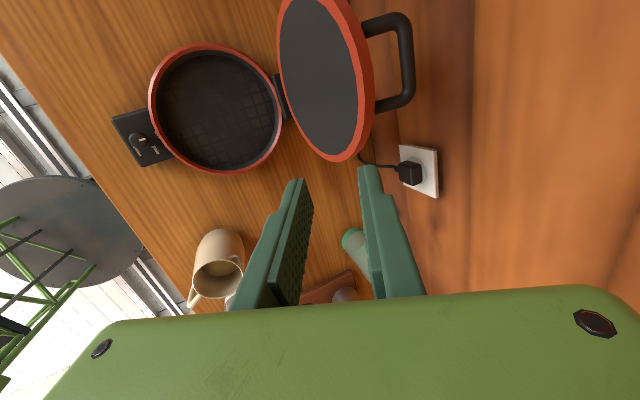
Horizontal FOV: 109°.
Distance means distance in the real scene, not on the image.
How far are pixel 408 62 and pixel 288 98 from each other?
0.197 m

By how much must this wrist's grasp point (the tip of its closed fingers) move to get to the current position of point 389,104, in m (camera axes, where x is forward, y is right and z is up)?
(0.092, 0.062, 0.084)

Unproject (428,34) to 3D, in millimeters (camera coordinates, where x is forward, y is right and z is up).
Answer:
(298, 140, 213)

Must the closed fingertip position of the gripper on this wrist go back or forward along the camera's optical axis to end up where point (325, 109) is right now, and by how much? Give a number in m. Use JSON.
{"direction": "forward", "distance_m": 0.139}

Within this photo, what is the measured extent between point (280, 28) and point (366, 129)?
18.1cm

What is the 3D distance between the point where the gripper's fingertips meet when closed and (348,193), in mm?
408

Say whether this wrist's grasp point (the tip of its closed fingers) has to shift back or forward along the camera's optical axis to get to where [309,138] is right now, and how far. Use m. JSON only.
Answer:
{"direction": "forward", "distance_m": 0.214}

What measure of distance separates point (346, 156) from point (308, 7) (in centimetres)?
15.6

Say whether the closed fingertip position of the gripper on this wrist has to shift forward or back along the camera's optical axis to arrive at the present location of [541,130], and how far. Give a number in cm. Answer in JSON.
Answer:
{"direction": "forward", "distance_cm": 7.7}

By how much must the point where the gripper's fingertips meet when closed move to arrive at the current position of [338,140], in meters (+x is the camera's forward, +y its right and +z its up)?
(0.144, 0.014, 0.060)

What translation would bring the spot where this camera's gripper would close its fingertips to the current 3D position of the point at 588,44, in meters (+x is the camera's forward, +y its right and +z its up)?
(0.031, 0.195, 0.104)

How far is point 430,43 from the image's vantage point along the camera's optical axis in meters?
0.300

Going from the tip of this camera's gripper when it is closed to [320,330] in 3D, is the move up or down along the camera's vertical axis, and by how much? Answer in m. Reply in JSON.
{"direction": "down", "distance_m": 0.039}

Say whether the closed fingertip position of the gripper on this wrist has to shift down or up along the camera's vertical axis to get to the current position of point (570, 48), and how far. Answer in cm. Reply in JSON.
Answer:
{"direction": "up", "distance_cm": 10.7}

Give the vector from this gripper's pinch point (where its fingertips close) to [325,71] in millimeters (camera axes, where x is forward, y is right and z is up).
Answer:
(106, -3, 126)

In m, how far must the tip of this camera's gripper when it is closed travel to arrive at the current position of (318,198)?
0.382

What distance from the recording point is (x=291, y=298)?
3.28 inches

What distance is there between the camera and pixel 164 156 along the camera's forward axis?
0.370 m

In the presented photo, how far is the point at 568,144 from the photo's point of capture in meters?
0.210

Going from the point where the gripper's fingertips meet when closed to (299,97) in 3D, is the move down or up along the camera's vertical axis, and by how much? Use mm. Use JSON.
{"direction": "up", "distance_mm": 132}
